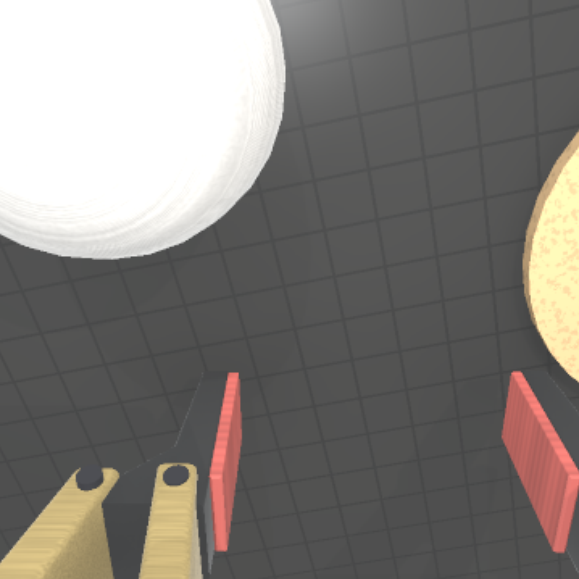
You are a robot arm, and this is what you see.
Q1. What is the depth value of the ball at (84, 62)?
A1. about 0.065 meters

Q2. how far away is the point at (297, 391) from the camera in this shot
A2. about 0.157 meters

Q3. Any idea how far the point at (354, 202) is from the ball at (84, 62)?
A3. about 0.077 meters

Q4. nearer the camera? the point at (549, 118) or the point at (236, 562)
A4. the point at (549, 118)

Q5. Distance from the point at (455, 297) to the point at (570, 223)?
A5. about 0.030 meters

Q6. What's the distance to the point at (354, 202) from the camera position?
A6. about 0.132 meters

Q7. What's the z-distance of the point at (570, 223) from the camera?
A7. about 0.131 meters

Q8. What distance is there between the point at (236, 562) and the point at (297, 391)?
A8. about 0.065 meters

